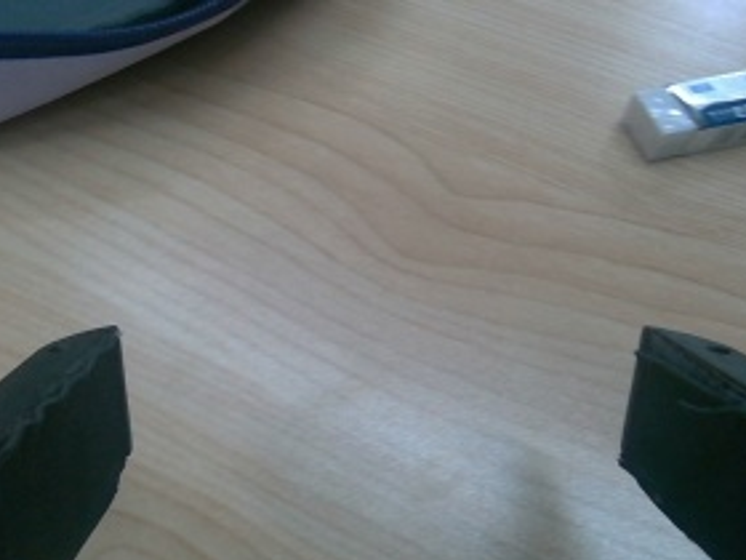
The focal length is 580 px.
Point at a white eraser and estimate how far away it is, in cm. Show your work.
Location: (742, 108)
Edges: (713, 78), (724, 144)
Span in pixels = √((724 - 713)² + (144 - 78)²) = 67 px
Physical span ≈ 1.9 cm
Distance = focal length × physical span / span in pixels = 580 × 1.9 / 67 = 16.4 cm
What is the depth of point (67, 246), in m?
0.153
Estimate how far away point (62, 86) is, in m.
0.157
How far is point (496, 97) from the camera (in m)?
0.173
